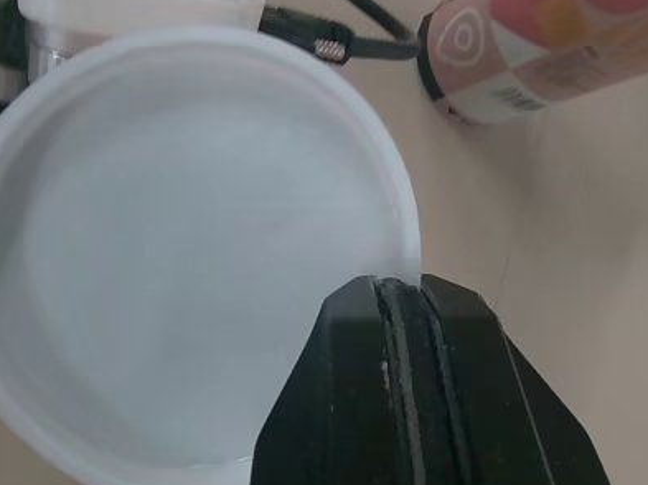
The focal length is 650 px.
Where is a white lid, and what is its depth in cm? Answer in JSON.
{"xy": [167, 264], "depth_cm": 10.4}
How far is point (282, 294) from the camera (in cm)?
10.6
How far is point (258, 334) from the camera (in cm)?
10.7
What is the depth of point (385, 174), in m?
0.10
